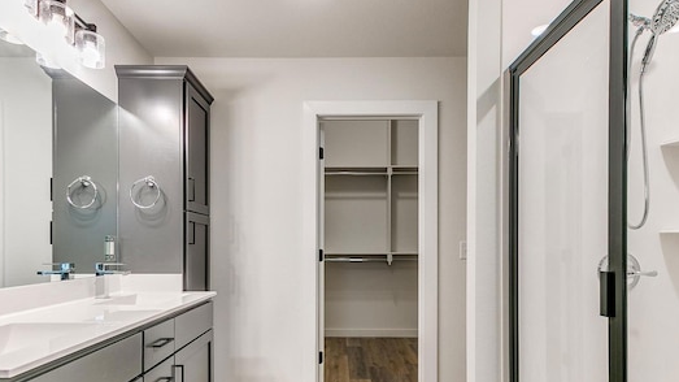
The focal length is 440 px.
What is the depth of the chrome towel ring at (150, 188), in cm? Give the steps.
Endpoints: (145, 176), (145, 210)
Actual size ≈ 19.5 cm
Apparent size = 210 − 176 = 34 px
Distance from the camera = focal length × actual size ÷ apparent size = 440 × 19.5 ÷ 34 = 252.4 cm
